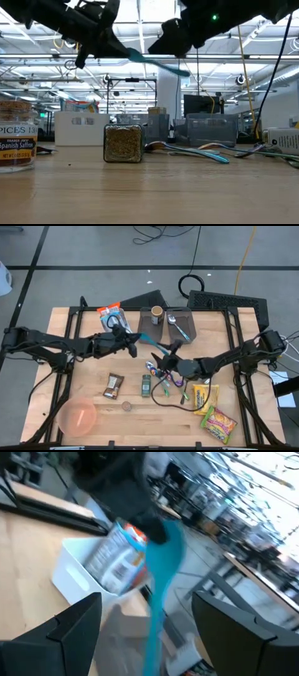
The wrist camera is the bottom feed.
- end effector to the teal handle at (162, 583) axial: 5 centimetres
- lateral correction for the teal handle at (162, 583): Right
